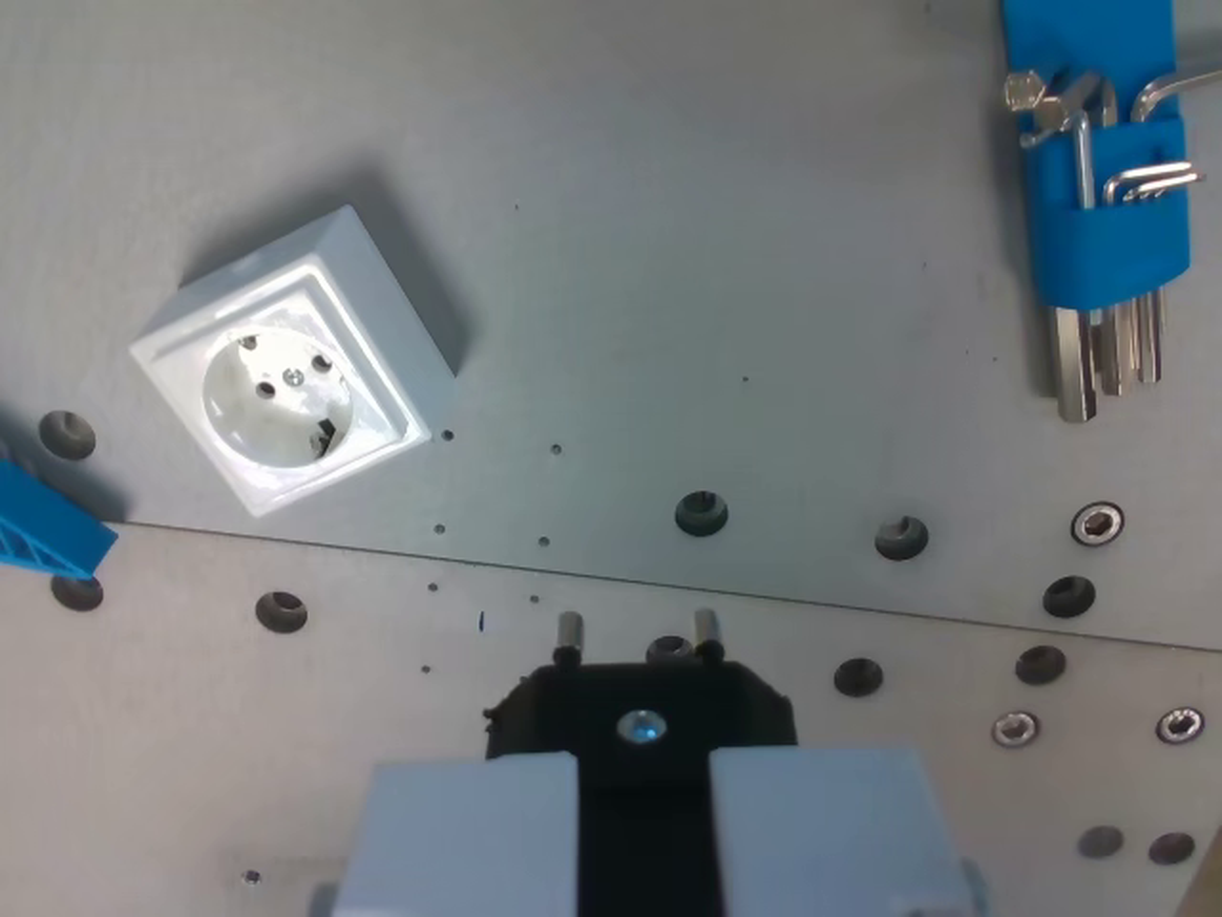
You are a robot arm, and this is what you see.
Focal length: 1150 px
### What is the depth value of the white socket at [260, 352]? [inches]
12.9 in

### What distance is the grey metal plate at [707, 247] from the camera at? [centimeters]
35.5 cm

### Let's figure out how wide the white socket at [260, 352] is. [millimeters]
73 mm

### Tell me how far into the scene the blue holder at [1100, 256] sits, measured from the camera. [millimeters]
334 mm

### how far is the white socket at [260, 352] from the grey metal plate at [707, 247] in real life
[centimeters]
13.6 cm

